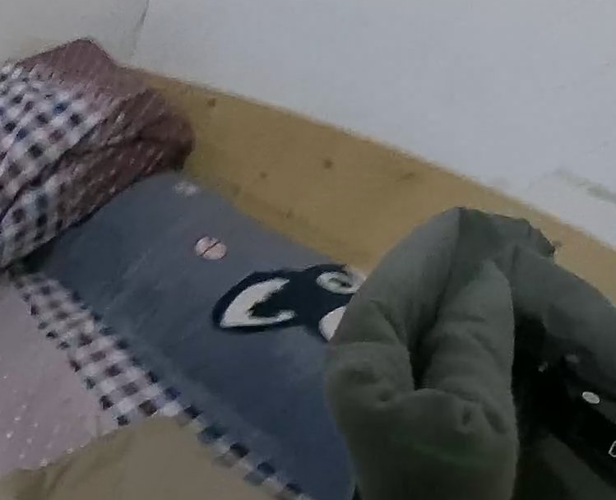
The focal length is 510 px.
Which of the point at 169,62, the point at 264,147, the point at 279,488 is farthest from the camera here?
the point at 169,62

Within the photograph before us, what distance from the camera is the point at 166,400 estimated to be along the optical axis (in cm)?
68.1

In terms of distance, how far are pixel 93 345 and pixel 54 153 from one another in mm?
349

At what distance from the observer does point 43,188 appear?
82.9 centimetres

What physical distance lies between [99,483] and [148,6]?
1.28 metres

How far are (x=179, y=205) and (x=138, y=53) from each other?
68.7cm

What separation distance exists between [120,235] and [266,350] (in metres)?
0.44

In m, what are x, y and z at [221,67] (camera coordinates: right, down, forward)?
(-0.217, -0.434, 1.137)

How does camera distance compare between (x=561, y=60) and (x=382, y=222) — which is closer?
(x=561, y=60)

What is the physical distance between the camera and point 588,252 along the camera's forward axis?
0.65 m

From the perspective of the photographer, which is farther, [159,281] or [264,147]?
[264,147]

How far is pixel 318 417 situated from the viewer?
53.7 cm

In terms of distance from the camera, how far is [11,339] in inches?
28.57

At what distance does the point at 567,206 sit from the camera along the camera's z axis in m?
0.70

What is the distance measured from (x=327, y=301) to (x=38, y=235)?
0.58 meters

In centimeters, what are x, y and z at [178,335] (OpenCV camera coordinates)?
(-19.3, 11.7, 72.0)

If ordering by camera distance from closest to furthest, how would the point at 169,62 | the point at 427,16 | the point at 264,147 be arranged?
the point at 427,16, the point at 264,147, the point at 169,62

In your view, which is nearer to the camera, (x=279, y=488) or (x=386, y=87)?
(x=279, y=488)

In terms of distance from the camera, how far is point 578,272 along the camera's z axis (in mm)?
657

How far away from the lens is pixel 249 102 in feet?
3.33

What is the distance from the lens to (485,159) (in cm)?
77.9

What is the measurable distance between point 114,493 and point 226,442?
16.3 cm

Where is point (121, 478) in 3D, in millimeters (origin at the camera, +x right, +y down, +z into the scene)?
(-226, 244, 511)
